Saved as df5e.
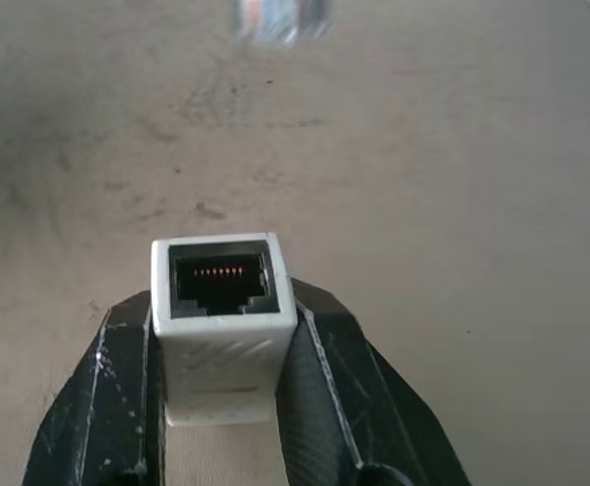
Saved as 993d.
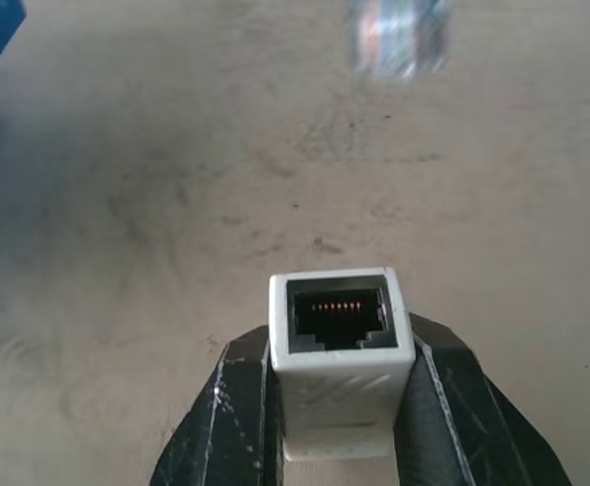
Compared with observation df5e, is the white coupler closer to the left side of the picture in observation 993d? no
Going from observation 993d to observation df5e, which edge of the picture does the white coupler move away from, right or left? right
